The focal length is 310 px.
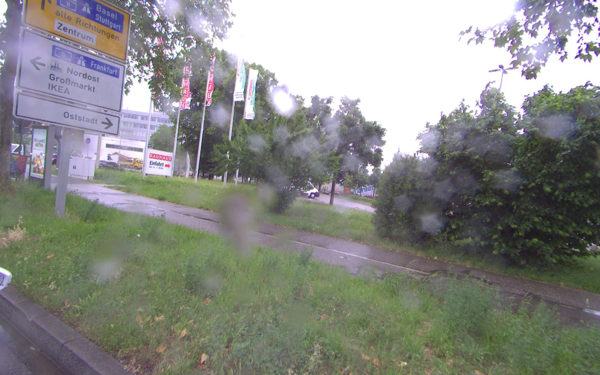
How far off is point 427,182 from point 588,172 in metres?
3.54

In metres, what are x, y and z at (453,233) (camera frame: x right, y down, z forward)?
(4.58, 1.09, 9.26)

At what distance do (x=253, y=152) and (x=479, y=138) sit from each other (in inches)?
283

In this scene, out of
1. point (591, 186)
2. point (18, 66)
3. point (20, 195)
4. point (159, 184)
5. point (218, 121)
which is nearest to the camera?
point (18, 66)

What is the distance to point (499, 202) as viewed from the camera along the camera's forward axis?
7521 millimetres

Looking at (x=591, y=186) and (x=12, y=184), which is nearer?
(x=591, y=186)

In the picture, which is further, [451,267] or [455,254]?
[455,254]

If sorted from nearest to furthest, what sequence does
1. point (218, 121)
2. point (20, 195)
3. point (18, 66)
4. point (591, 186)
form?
point (18, 66)
point (591, 186)
point (20, 195)
point (218, 121)

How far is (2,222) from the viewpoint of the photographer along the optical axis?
18.8 feet

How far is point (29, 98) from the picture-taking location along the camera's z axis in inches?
245

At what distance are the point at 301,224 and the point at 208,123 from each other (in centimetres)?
4522

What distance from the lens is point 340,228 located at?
11.2 metres

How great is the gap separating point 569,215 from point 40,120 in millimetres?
11798

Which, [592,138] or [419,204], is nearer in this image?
[592,138]

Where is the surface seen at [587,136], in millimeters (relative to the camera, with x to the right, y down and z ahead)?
(5916, -1173, 6363)

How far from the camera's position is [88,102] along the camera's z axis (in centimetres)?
702

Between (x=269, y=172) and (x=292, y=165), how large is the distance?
2811mm

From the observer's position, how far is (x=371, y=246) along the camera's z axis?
30.0 ft

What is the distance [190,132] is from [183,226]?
4578cm

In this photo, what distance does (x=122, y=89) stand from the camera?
7.52 m

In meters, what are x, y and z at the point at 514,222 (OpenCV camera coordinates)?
(5.10, 0.61, 7.39)

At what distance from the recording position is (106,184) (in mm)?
18973

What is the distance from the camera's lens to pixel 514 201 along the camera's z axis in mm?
7947
